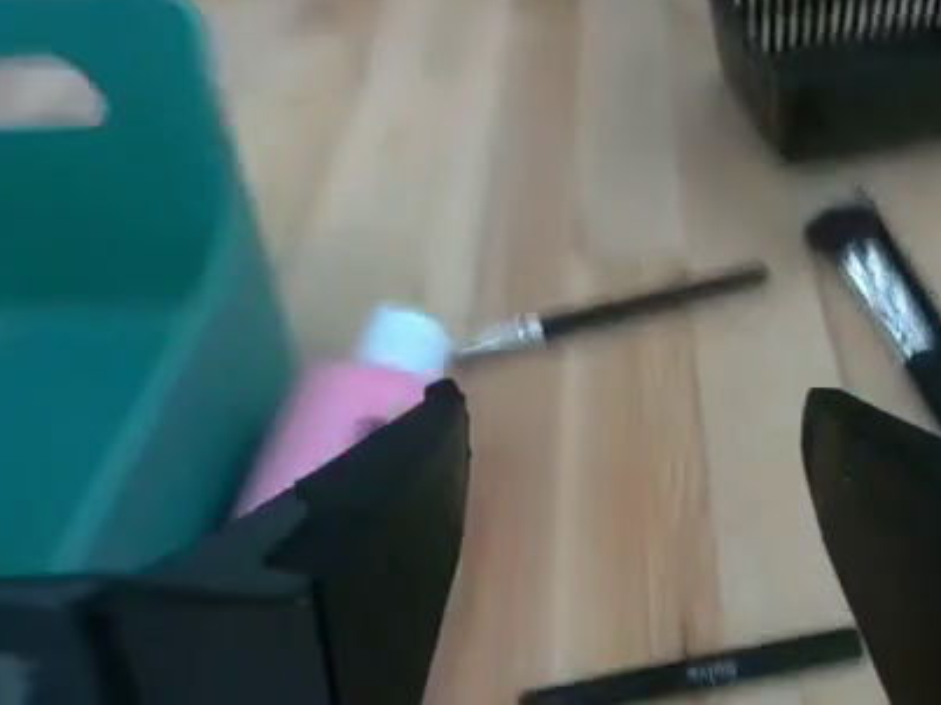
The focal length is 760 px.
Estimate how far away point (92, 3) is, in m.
0.20
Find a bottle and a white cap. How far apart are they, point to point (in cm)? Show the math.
Bottle: at (358, 393), depth ≈ 19.7 cm
White cap: at (405, 341), depth ≈ 21.5 cm
Offset across the image ≈ 1.5 cm
Depth offset = 21.5 - 19.7 = 1.8 cm
Straight-line distance = √(offset across the image² + depth offset²) = √(1.5² + 1.8²) = 2.3 cm
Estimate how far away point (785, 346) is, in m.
0.25
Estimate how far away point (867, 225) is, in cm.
26.9
